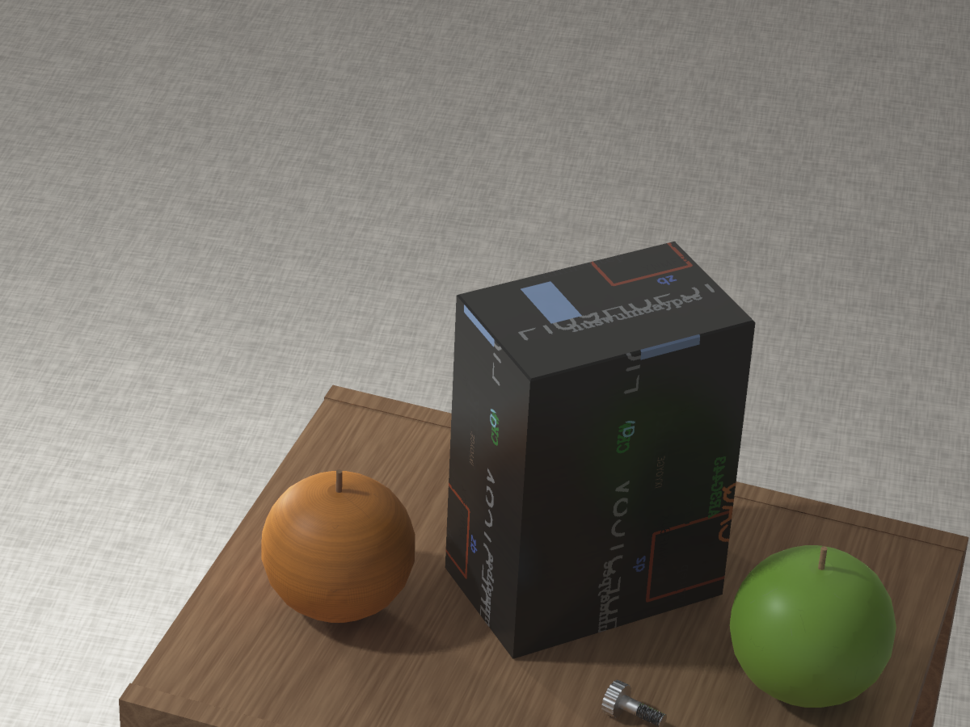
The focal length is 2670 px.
Q1. Along the viewing direction, how far away is the box at pixel (594, 445)?
A) 1052mm
B) 2251mm
A1. A) 1052mm

Q2. Compute the depth of the bolt at pixel (624, 702) in camera coordinates.
A) 1068mm
B) 516mm
A2. A) 1068mm

Q3. Work out how far point (946, 703) is from the camera's viewpoint.
A) 930mm
B) 1840mm
C) 238mm
D) 470mm
A3. B) 1840mm

Q4. Estimate how far from the lens point (82, 2) is.
A) 3991mm
B) 2615mm
A4. B) 2615mm

Q5. dist the box at pixel (594, 445) to the bolt at pixel (624, 702)?
A) 165mm
B) 105mm
A5. B) 105mm

